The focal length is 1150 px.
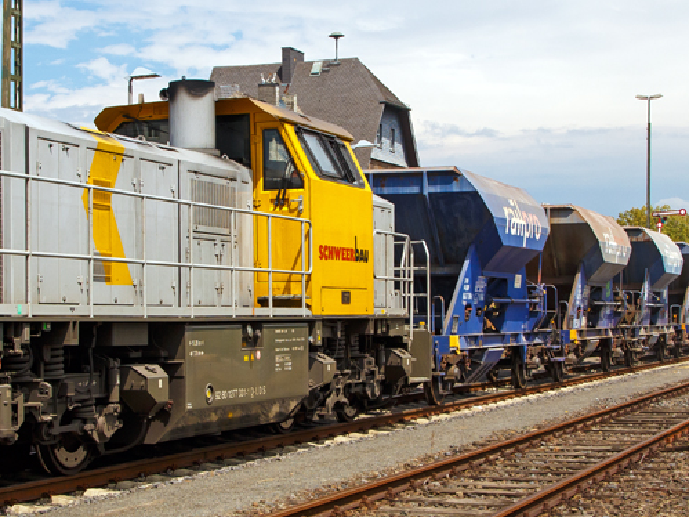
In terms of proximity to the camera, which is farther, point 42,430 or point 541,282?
point 541,282

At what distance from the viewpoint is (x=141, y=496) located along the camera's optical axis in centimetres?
899

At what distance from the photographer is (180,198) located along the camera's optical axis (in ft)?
34.7

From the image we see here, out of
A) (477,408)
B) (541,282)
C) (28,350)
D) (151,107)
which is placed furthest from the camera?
(541,282)

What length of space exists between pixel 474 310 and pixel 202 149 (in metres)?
7.04

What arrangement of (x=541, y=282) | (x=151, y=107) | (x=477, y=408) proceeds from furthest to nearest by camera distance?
1. (x=541, y=282)
2. (x=477, y=408)
3. (x=151, y=107)

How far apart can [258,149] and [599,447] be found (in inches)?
189

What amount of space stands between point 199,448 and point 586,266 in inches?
477

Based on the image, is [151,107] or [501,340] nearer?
[151,107]

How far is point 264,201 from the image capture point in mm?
11961

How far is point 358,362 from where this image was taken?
14.0m

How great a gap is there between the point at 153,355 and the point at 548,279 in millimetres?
13282

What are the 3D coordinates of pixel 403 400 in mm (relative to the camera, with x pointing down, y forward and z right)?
(2113, 17435, 868)

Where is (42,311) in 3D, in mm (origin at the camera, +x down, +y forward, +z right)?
(403, 8575, -2288)

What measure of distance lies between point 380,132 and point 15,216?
138ft

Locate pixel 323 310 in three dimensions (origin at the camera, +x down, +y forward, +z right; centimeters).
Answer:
(56, 1248, -23)

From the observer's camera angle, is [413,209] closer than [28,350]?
No

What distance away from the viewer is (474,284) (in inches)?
682

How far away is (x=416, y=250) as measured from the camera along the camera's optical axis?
17.3 metres

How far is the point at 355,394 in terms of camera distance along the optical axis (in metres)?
14.2

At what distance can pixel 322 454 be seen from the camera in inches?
462

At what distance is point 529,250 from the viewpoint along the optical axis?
1879 centimetres

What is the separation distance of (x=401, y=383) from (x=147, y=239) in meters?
5.53
